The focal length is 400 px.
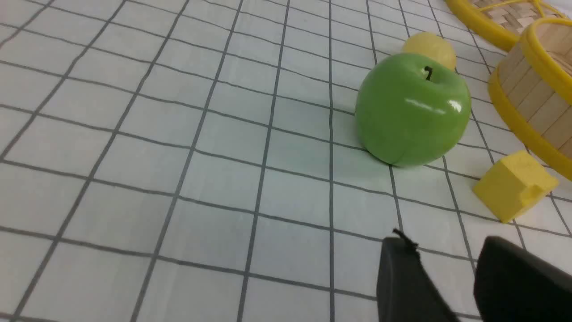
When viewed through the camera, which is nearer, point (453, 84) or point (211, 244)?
point (211, 244)

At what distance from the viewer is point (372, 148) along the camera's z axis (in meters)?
0.300

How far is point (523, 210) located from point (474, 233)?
0.143ft

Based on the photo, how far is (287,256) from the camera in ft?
0.751

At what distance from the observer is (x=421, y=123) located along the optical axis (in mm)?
270

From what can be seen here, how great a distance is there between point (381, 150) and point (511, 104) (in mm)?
184

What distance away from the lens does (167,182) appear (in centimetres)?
24.1

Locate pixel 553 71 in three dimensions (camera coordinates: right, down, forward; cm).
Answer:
(22.8, -8.1, 34.8)

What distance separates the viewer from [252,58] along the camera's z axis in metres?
0.355

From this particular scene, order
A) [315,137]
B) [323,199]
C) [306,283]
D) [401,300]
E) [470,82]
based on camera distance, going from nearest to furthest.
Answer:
1. [401,300]
2. [306,283]
3. [323,199]
4. [315,137]
5. [470,82]

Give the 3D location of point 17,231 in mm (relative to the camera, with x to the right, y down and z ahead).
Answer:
(-132, 32, 197)

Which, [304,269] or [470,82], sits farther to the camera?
[470,82]

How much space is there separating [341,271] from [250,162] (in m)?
0.093

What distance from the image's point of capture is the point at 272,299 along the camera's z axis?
21.0 centimetres

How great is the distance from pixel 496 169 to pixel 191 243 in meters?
0.222

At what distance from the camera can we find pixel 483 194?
0.307 m

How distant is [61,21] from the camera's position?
12.49 inches

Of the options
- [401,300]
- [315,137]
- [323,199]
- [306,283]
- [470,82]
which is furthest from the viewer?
[470,82]

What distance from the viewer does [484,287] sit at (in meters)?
0.109

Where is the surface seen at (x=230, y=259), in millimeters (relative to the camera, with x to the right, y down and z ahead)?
(-31, 51, 218)

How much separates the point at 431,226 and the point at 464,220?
32 mm

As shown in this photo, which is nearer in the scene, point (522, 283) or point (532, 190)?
point (522, 283)

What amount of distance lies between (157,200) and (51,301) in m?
0.072
